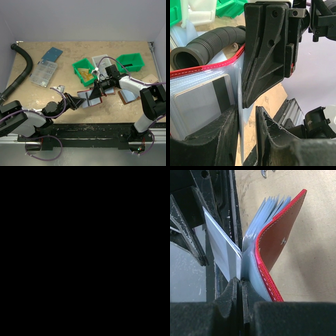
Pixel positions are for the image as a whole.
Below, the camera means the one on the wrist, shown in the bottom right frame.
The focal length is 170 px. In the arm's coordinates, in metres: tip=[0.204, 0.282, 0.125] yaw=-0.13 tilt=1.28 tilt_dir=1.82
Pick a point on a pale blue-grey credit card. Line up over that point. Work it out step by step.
Pale blue-grey credit card: pixel (224, 243)
Where the gripper would land: (309, 292)
Gap right in the image ≈ 0.004 m
Gap up in the image ≈ 0.035 m
Image right, in the arm's axes = (cos(yaw), sin(yaw)) = (cos(-0.13), sin(-0.13)) = (0.992, -0.130)
Image up, in the arm's axes = (-sin(yaw), cos(yaw)) = (0.130, 0.992)
Move = gap right × image right + gap up × image up = 0.004 × (0.992, -0.130) + 0.035 × (0.130, 0.992) = (0.009, 0.034) m
Goal = tip + move = (0.204, 0.282) + (0.009, 0.034) = (0.213, 0.316) m
Distance to move = √(0.009² + 0.034²) = 0.035 m
Lined up already (within 0.02 m)? 0.035 ≥ 0.02, so no
